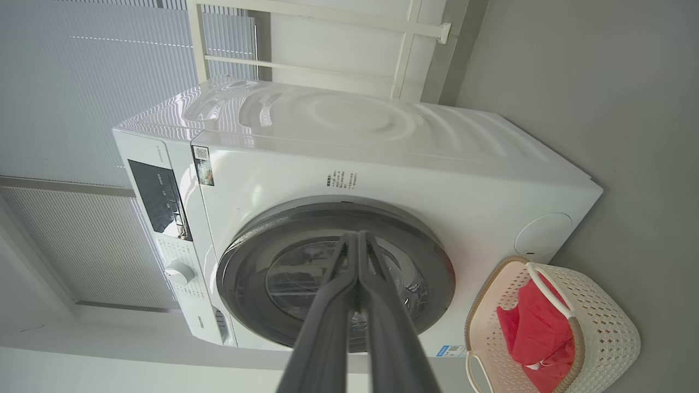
1. Which is nearest the camera out of the surface at (146,147) and the surface at (581,129)?
the surface at (146,147)
2. What depth would a depth sensor at the camera report for the surface at (543,320)?
around 17.4 inches
3. Give me the range from the camera to the surface at (179,234).
around 20.4 inches
4. please estimate depth for the surface at (265,310)
around 22.4 inches
